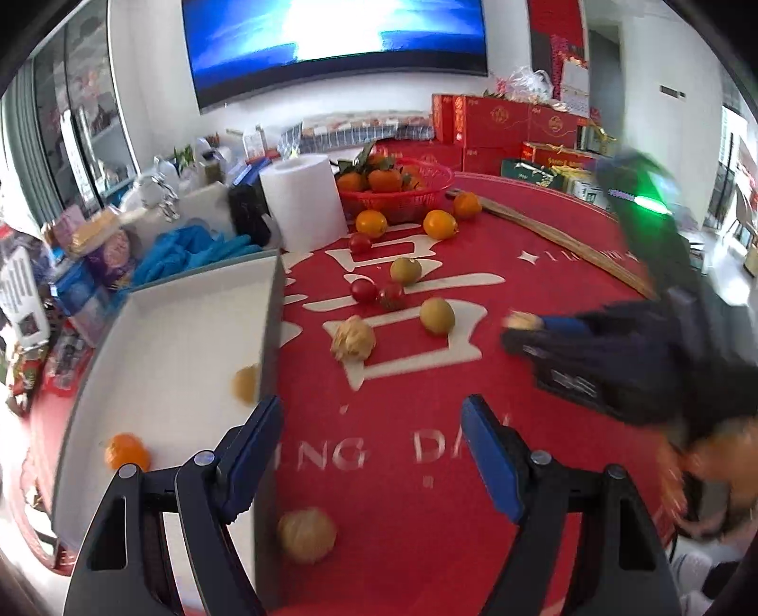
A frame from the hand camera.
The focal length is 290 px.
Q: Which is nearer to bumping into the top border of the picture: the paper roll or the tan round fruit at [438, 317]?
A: the paper roll
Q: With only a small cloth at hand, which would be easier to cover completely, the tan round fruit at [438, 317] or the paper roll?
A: the tan round fruit
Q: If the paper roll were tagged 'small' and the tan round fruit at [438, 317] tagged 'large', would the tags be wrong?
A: yes
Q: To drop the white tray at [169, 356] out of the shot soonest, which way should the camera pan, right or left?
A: right
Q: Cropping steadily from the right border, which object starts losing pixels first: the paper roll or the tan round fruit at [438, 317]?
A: the tan round fruit
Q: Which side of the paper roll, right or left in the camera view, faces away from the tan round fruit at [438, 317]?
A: left
